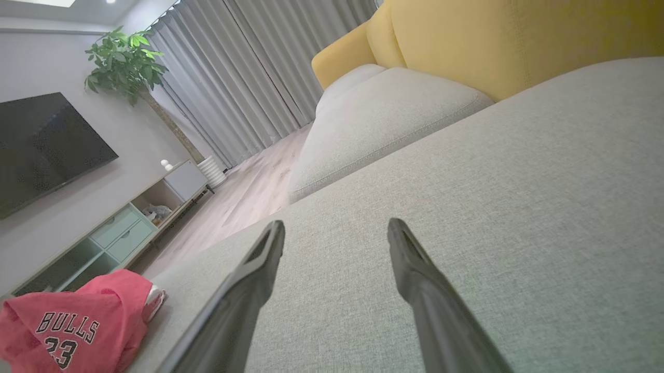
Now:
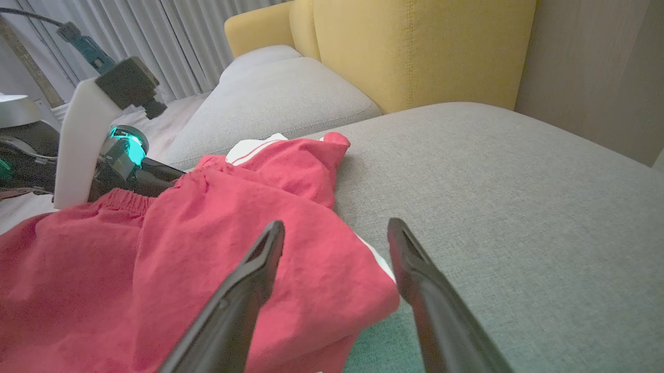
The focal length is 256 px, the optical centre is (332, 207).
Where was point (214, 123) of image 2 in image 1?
[323, 149]
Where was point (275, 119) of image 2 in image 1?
[378, 134]
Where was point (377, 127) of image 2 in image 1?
[499, 115]
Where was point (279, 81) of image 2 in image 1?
[372, 98]
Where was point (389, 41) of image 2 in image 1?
[490, 23]
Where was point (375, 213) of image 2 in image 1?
[528, 206]
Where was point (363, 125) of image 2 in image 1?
[480, 117]
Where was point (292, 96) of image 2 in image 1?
[389, 108]
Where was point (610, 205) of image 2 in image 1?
out of view
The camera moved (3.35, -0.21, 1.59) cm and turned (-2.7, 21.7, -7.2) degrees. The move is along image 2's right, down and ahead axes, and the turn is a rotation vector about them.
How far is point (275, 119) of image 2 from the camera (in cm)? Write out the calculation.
In image 1: (378, 134)
Lens distortion: small
Corrected for the turn = (378, 134) rotated by (2.7, -21.7, 7.2) degrees = (290, 121)
Disparity in x = 290 − 275 = 15 px
Pixels from centre = 290 − 332 = -42 px
Depth = (focal length × move right − pixels from centre × move ahead) ÷ disparity = (256 × 3.35 − (-42) × 1.59) ÷ 15 = (857.6 − (-66.78)) ÷ 15 = 924.38 ÷ 15 = 61.6 cm
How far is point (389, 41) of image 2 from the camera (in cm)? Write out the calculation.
In image 1: (490, 23)
Lens distortion: too large to triangulate
Estimated depth ≈ 54.6 cm
